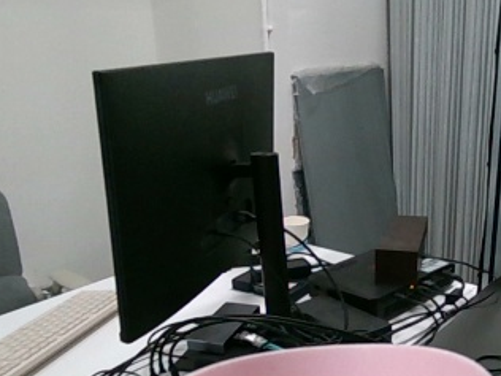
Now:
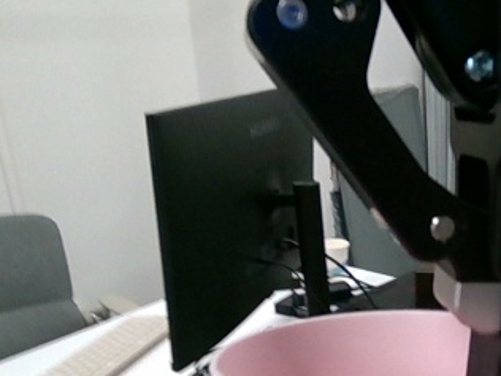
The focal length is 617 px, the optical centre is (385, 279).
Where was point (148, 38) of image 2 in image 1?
[104, 6]
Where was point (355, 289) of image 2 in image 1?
[315, 266]
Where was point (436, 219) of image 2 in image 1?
moved
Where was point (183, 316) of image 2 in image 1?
[132, 291]
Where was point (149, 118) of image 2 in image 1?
[97, 76]
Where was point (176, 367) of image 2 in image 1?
[126, 340]
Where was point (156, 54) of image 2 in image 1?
[113, 23]
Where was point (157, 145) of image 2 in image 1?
[105, 104]
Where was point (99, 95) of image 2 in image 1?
[51, 64]
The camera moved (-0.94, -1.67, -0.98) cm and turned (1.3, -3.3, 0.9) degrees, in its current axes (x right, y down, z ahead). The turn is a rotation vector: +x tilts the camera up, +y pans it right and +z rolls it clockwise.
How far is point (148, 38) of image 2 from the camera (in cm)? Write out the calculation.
Same point in image 1: (104, 6)
Lens distortion: small
With the camera's turn undone = (104, 6) rotated by (-1.3, 3.3, -0.9) degrees = (144, 33)
Parallax in y = 33 - 38 = -5 px, too small to triangulate
Depth by eye ≈ 237.6 cm
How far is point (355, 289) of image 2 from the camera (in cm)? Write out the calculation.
Same point in image 1: (315, 266)
Lens distortion: small
With the camera's turn undone = (315, 266) rotated by (-1.3, 3.3, -0.9) degrees = (351, 281)
Parallax in y = 281 - 289 = -8 px, too small to triangulate
Depth by eye ≈ 123.9 cm
